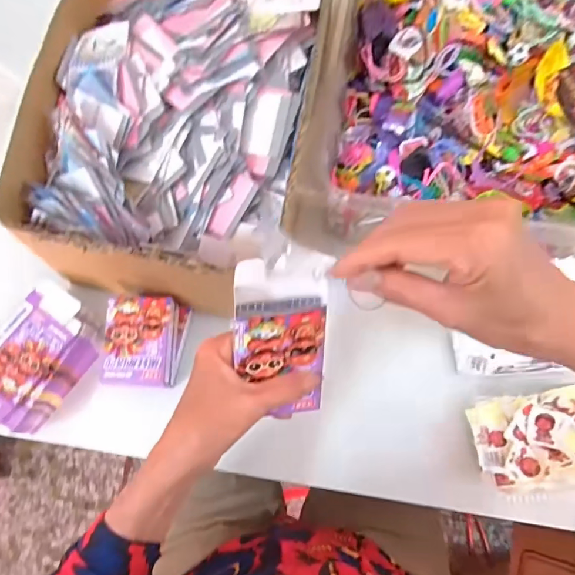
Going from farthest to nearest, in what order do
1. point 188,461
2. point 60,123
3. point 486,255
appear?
point 60,123 > point 188,461 > point 486,255

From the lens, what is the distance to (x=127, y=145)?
45.1cm

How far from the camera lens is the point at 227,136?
47.1cm

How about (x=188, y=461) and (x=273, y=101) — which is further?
(x=273, y=101)

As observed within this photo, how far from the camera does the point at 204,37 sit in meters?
0.475

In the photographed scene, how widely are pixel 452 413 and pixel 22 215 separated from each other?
487 millimetres

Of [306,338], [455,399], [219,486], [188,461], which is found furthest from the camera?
[219,486]

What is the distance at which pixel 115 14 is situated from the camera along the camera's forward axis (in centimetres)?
50.8

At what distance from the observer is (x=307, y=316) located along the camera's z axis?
0.306 metres

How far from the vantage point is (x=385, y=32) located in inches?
20.88

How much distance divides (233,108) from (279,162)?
0.071 meters

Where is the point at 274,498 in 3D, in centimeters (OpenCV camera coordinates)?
(-1.9, 28.6, 59.1)

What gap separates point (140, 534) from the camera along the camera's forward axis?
0.955ft

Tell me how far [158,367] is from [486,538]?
3.209ft

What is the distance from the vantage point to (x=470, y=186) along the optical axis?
51.0cm

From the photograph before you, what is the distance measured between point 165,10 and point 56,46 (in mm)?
120

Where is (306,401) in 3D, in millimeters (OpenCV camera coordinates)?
(13, 88, 342)

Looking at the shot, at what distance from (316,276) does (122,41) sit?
1.219 feet

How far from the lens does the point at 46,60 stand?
1.523 ft

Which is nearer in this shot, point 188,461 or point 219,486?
point 188,461

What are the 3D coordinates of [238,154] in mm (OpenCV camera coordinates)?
(-53, -136, 483)

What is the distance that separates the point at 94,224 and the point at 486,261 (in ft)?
1.145

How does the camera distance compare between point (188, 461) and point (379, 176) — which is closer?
point (188, 461)
